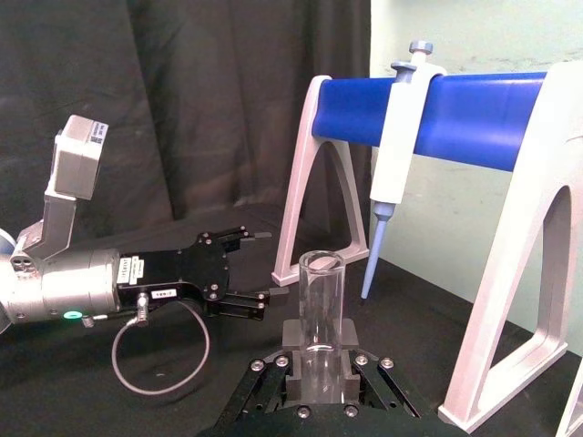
> Give the depth of the point at (x=558, y=273) relative to the camera. Answer in inches. Round it.
12in.
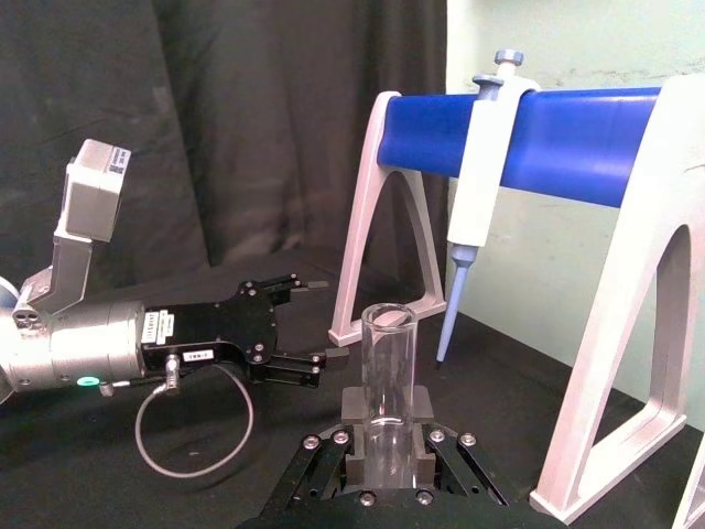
> Give the depth of the point at (x=523, y=30) relative to the camera. Answer in inches. Round it.
27in.
